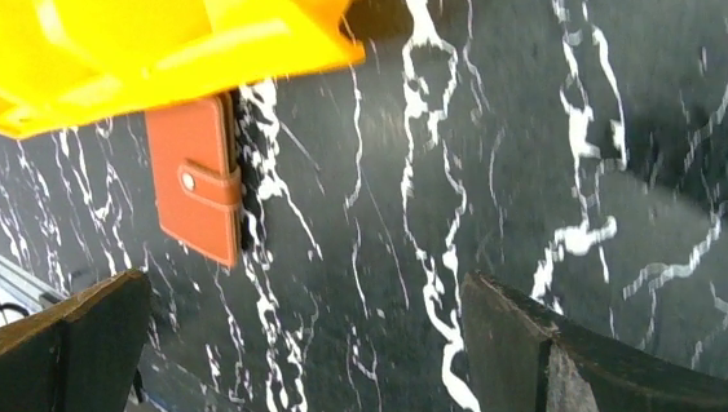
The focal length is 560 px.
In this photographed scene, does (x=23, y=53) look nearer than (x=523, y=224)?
No

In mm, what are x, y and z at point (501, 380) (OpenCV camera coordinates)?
(28, 36, 116)

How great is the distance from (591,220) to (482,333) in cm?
9.1

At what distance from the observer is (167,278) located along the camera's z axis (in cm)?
42.0

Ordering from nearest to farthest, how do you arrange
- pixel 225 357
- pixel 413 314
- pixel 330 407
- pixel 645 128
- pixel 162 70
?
1. pixel 645 128
2. pixel 162 70
3. pixel 413 314
4. pixel 330 407
5. pixel 225 357

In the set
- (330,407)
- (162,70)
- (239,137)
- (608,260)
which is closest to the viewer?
(608,260)

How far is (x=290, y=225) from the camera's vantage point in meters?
0.305

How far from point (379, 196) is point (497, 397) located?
14.7 cm

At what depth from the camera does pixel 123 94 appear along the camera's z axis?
278 millimetres

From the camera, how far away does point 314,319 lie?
32.2 centimetres

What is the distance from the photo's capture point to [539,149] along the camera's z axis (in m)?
0.203

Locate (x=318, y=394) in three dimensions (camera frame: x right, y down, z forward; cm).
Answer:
(-2.9, 11.8, 34.6)

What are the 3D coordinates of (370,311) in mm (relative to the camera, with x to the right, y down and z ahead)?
(3, 55, 289)

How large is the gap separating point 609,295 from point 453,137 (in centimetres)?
8.1

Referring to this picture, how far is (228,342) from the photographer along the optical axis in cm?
39.5

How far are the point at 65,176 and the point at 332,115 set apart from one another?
1.079 ft

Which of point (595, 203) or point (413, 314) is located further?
point (413, 314)

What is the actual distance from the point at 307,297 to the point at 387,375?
62 mm

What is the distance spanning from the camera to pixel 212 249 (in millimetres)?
332

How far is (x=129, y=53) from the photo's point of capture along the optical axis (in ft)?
0.817

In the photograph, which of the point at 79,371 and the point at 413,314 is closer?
the point at 79,371

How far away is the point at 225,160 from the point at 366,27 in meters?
0.111

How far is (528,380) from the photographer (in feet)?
0.331
